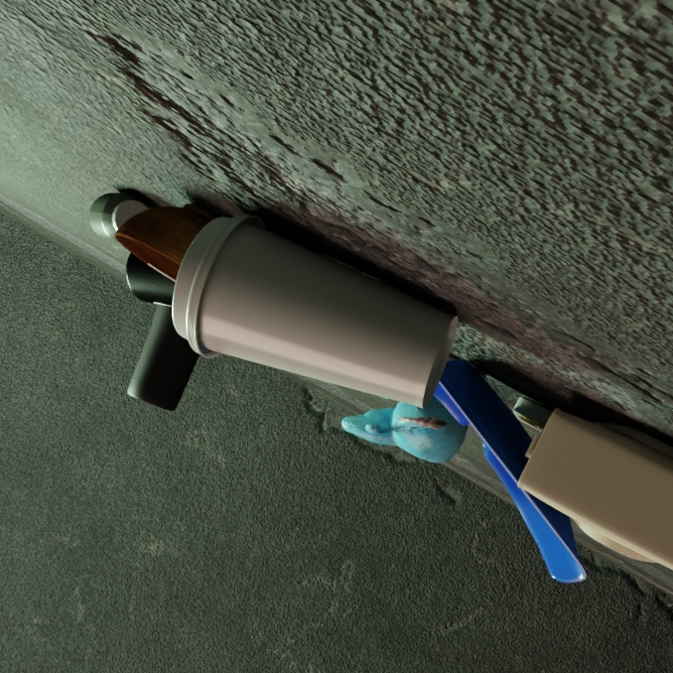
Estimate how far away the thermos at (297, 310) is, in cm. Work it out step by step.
Edge pixels: (180, 265), (437, 384)
True span across the line of sight ≈ 24.1 cm
Span in the image = √((437 - 180)² + (384 - 265)²) = 283 px
Focal length ≈ 910 px
Distance from the camera = focal length · true span / span in the image = 910 · 24.1 / 283 = 77.5 cm
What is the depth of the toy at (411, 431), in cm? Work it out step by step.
Edge pixels: (344, 417), (455, 454)
True span across the line of sight ≈ 16.9 cm
Span in the image = √((455 - 344)² + (454 - 417)²) = 117 px
Distance from the camera = focal length · true span / span in the image = 910 · 16.9 / 117 = 131.4 cm
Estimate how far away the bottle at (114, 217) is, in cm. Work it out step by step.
Edge pixels: (94, 231), (135, 196)
True span across the line of sight ≈ 6.5 cm
Span in the image = √((135 - 94)² + (231 - 196)²) = 54 px
Distance from the camera = focal length · true span / span in the image = 910 · 6.5 / 54 = 109.5 cm
